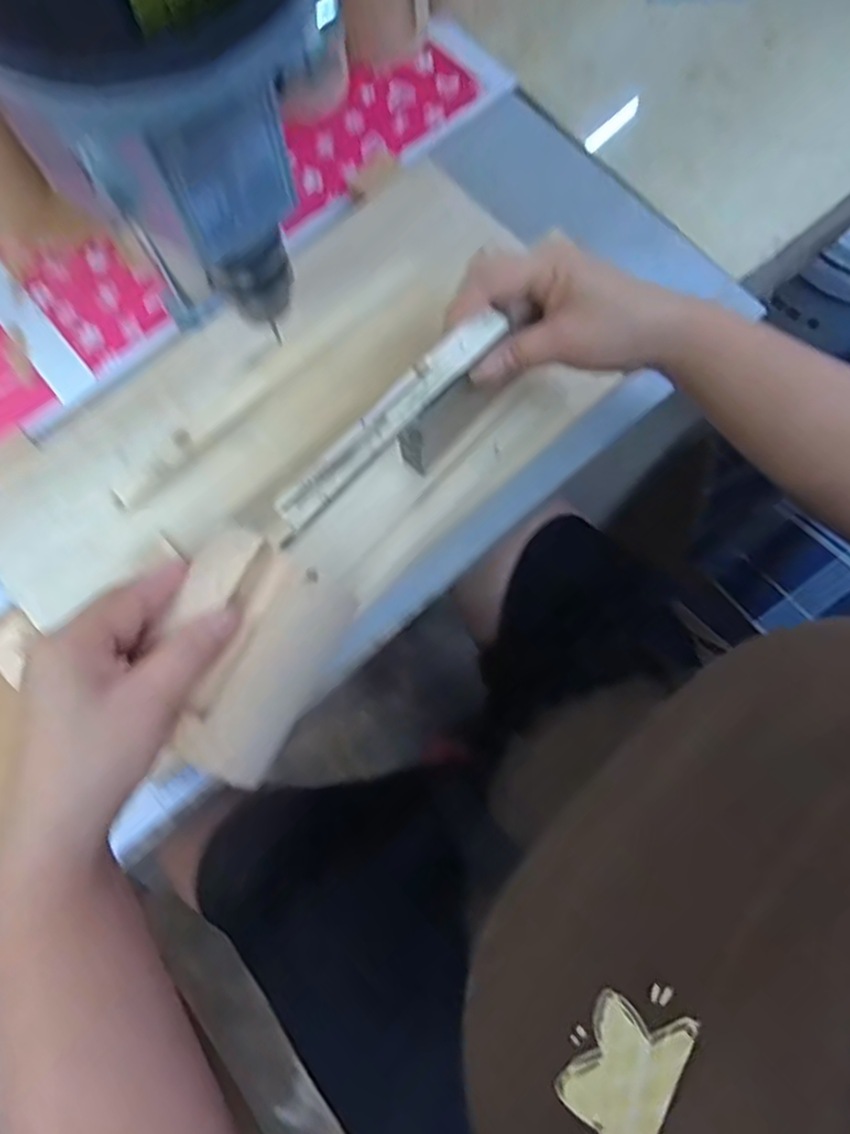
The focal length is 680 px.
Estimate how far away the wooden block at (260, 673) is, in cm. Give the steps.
Edges: (289, 556), (183, 761)
Actual span ≈ 10.5 cm
Span in pixels = √((289 - 183)² + (761 - 556)²) = 231 px
Distance = focal length · actual span / span in pixels = 680 · 10.5 / 231 = 30.9 cm
